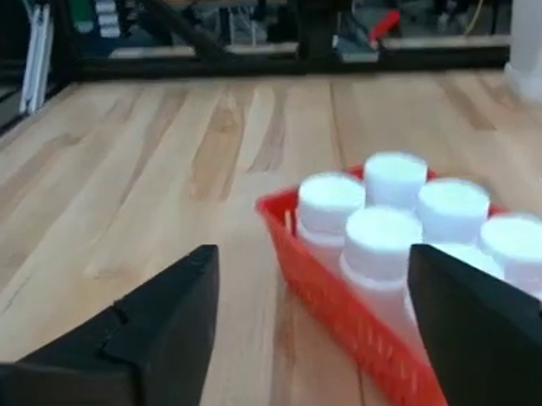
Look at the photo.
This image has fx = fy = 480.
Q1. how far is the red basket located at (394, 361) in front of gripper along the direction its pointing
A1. About 65 millimetres, forward only.

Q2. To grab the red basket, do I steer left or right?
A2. That's right.

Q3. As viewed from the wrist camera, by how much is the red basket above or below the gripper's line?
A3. Roughly 82 millimetres down.

